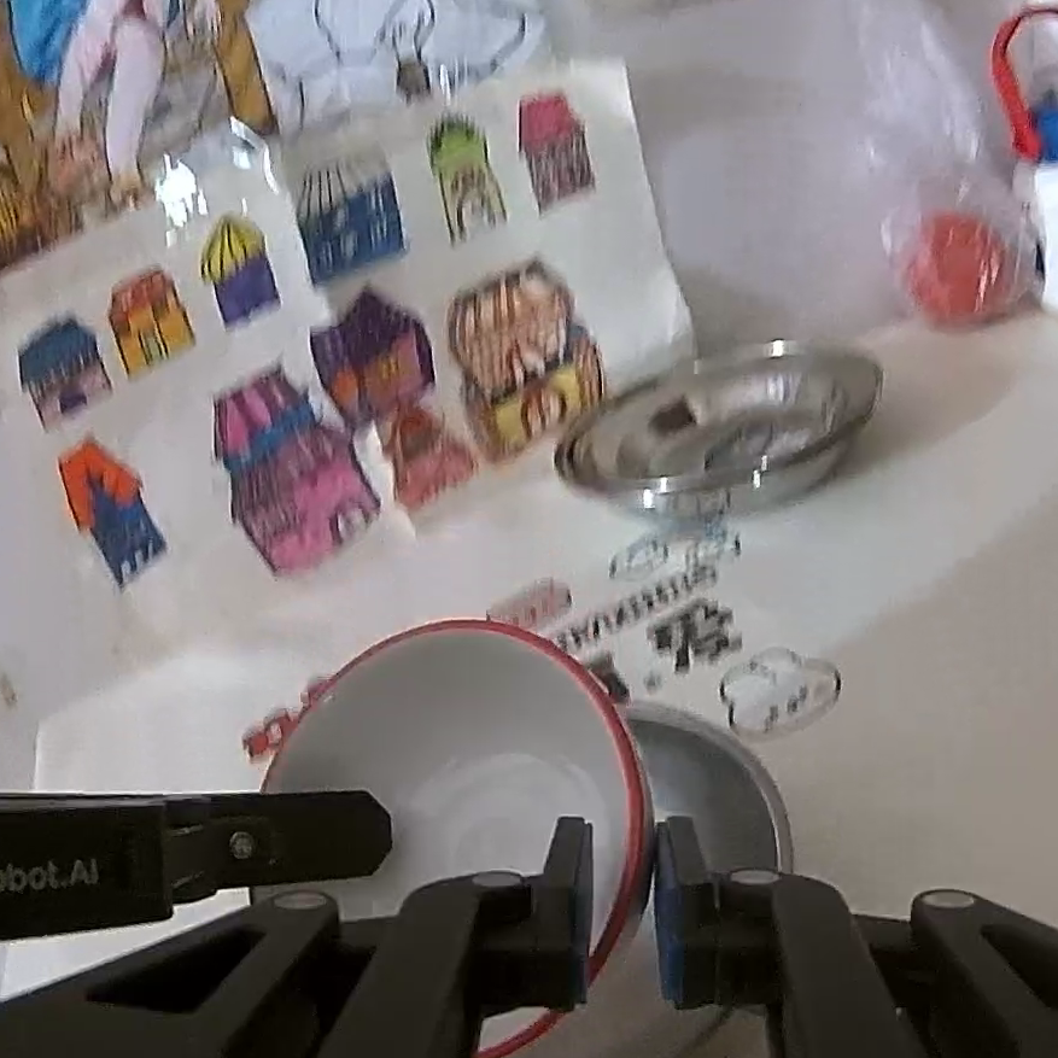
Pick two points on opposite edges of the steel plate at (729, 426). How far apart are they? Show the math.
Physical size ≈ 15.7 cm
Edge pixels: (576, 492), (882, 381)
Size in pixels = sqrt((882 - 576)^2 + (492 - 381)^2) = 326 px
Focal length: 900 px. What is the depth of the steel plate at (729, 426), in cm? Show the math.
Distance from the camera = focal length * physical size / size in pixels = 900 * 15.7 / 326 = 43.3 cm
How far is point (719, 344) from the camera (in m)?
0.527
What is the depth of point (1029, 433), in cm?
39.4
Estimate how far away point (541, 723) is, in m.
0.170
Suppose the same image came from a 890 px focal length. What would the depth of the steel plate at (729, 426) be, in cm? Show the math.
Distance from the camera = focal length * physical size / size in pixels = 890 * 15.7 / 326 = 42.9 cm
